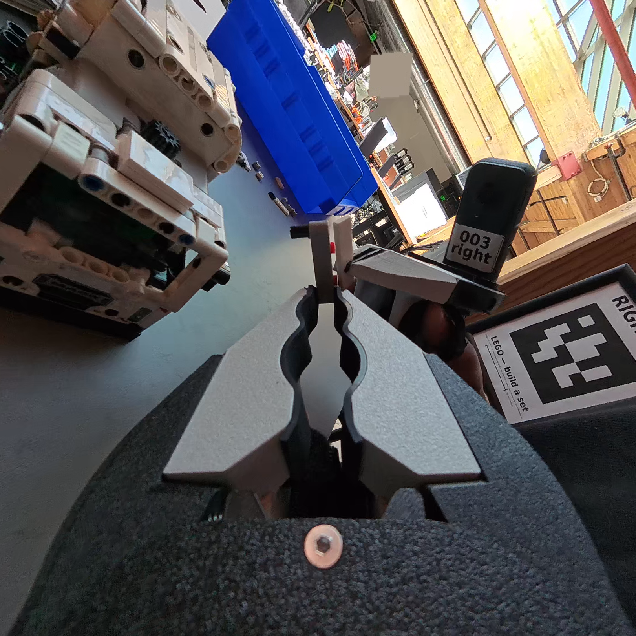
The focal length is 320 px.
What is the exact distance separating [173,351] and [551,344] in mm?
665

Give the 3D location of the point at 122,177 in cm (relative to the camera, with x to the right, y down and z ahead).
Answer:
(-6.3, -4.5, 10.6)

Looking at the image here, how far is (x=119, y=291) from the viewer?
129mm

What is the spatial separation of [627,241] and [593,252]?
6.2cm

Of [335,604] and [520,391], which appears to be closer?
[335,604]

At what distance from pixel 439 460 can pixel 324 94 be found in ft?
2.273

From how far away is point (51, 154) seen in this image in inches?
3.59

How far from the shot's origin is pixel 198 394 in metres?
0.083

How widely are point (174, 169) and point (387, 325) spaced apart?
0.097 metres

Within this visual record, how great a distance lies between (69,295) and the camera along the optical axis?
12.5 cm

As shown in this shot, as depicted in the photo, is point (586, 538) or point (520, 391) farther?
point (520, 391)

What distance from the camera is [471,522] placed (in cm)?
5.4

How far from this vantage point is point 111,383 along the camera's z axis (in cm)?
13.7

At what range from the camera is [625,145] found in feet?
11.579

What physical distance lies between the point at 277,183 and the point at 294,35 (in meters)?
0.282

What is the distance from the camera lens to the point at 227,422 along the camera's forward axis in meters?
0.075

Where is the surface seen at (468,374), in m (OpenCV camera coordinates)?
(0.113, 0.043, 0.232)

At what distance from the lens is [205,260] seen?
0.443ft

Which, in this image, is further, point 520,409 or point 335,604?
point 520,409

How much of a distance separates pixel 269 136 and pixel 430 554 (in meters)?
0.517

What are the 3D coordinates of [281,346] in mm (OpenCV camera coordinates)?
(-11, 9, 98)
